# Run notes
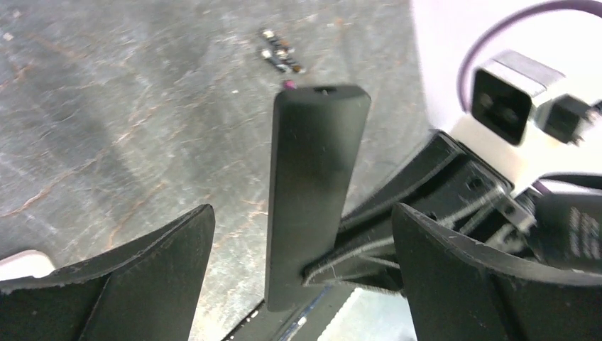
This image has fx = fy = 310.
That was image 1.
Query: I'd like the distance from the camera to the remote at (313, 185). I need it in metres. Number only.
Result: 0.133
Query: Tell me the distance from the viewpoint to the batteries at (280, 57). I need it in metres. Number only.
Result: 0.345
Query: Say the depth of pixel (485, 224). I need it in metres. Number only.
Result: 0.186
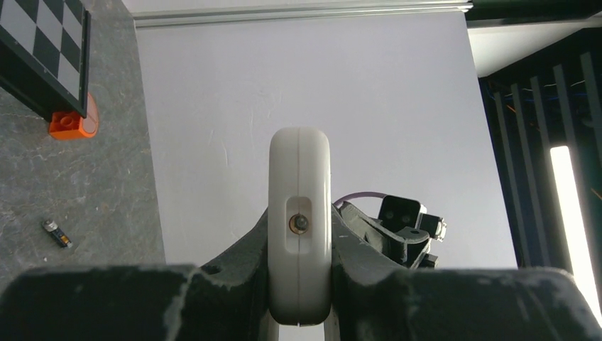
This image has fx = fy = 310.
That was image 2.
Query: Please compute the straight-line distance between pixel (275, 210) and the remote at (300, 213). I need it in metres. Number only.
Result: 0.007
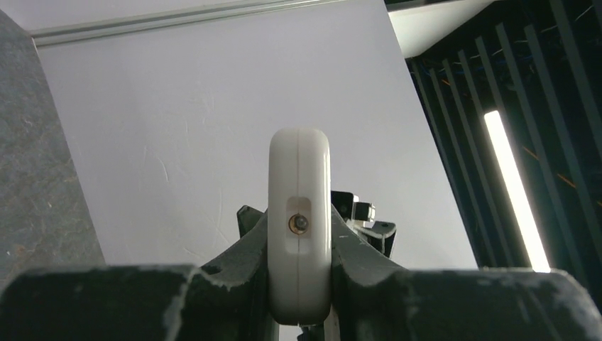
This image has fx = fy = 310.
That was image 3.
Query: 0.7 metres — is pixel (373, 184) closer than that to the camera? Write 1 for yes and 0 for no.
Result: 0
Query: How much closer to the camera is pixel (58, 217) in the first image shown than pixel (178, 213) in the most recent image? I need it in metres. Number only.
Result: 0.518
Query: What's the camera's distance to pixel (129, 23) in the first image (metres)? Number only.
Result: 0.236
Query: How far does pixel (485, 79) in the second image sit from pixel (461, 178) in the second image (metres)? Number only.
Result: 1.888
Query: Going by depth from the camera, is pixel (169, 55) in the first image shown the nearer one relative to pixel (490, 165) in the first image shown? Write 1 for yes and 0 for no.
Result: 0
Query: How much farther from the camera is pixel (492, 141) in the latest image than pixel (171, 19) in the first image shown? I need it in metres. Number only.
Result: 1.789
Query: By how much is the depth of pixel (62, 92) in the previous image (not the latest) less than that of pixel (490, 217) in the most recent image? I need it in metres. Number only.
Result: 2.055
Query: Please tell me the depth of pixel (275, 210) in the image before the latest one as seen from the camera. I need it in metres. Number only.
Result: 0.087
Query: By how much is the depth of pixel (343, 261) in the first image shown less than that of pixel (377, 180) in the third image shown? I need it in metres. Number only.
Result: 0.699
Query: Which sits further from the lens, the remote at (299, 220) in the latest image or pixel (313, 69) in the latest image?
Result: pixel (313, 69) in the latest image
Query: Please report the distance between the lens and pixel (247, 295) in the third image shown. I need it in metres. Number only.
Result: 0.064
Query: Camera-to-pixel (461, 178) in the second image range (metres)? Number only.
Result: 0.865
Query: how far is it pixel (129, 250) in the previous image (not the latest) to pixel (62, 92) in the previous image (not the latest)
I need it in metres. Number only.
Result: 0.289
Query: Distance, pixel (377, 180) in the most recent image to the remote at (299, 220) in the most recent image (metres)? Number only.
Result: 0.816
